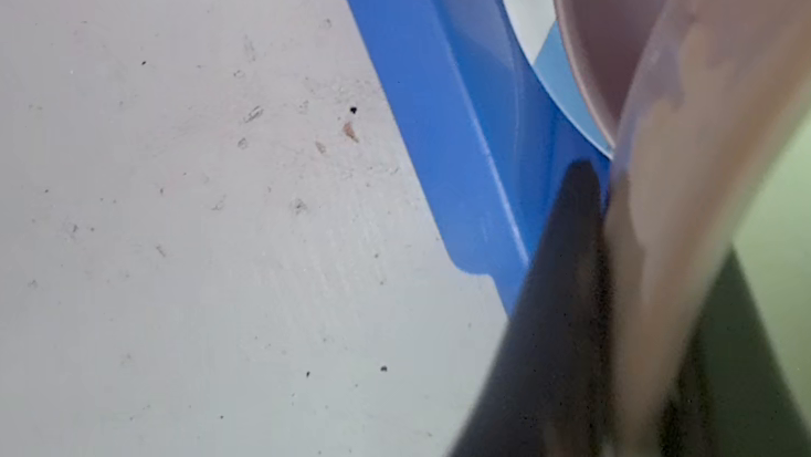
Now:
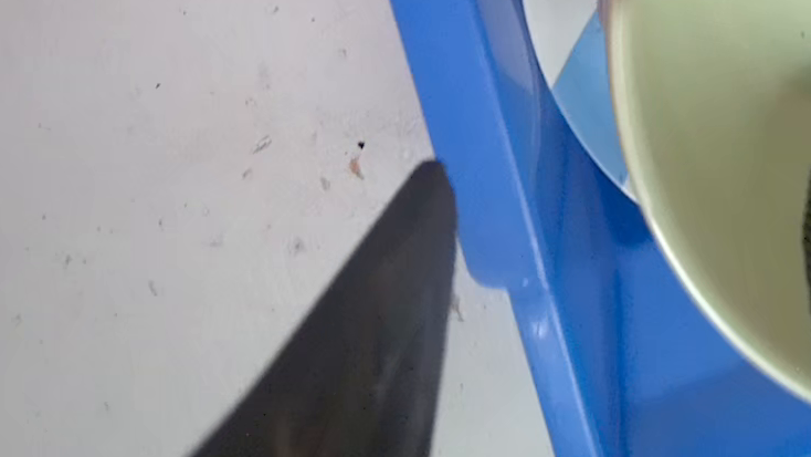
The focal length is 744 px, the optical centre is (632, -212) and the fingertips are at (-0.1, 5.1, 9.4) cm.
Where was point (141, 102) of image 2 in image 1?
[128, 79]
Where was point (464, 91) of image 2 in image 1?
[433, 89]
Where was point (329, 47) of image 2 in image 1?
[313, 17]
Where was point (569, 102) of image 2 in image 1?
[552, 78]
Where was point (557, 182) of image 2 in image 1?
[542, 153]
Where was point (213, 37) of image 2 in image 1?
[194, 14]
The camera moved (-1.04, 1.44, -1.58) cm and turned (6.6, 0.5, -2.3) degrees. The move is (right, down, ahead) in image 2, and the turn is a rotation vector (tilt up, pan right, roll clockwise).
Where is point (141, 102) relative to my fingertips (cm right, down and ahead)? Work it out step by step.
Same point in image 1: (128, 79)
Lens distortion: small
With the camera's turn undone = (128, 79) rotated by (-6.6, -0.5, 2.3) degrees = (78, 163)
Disparity in x = 78 − 141 = -63 px
Pixels from centre = 78 − 632 = -554 px
Depth = (focal length × move right − pixels from centre × move ahead) ÷ disparity = (744 × (-1.04) − (-554) × (-1.58)) ÷ (-63) = (-773.76 − 875.32) ÷ (-63) = -1649.08 ÷ (-63) = 26.2 cm
Right of the camera ≈ -17.4 cm
Down from the camera ≈ 10.4 cm
Offset = (right, down, depth) − fingertips = (-17.4, 10.4, 26.2) − (-0.1, 5.1, 9.4) = (-17.3, 5.3, 16.8) cm
Would the fingertips close on that exact spot? no
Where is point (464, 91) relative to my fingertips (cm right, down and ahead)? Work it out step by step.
Same point in image 1: (433, 89)
Lens distortion: small
With the camera's turn undone = (433, 89) rotated by (-6.6, -0.5, 2.3) degrees = (400, 186)
Disparity in y = 186 − 91 = 95 px
Pixels from centre = 186 − (-212) = 398 px
Depth = (focal length × move down − pixels from centre × move ahead) ÷ disparity = (744 × 1.44 − 398 × (-1.58)) ÷ 95 = (1071.36 − (-628.84)) ÷ 95 = 1700.2 ÷ 95 = 17.9 cm
Right of the camera ≈ -4.1 cm
Down from the camera ≈ 6.8 cm
Offset = (right, down, depth) − fingertips = (-4.1, 6.8, 17.9) − (-0.1, 5.1, 9.4) = (-4.0, 1.7, 8.5) cm
Would the fingertips close on that exact spot? no
